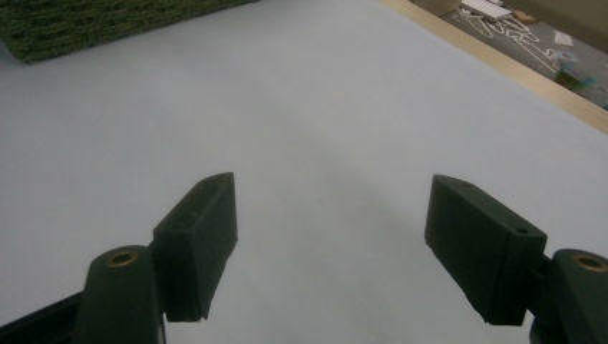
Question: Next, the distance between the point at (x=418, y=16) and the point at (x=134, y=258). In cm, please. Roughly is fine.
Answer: Somewhere around 53 centimetres.

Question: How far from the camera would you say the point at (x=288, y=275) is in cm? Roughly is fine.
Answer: 20 centimetres from the camera.

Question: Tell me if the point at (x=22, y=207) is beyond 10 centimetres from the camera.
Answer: Yes.

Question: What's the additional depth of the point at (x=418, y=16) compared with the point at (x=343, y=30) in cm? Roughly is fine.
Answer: About 9 centimetres further away.

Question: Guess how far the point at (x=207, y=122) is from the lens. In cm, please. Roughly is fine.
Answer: Somewhere near 27 centimetres.

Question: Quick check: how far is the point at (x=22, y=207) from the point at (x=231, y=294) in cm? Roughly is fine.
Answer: Around 15 centimetres, point to point.

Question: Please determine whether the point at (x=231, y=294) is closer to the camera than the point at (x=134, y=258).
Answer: No.

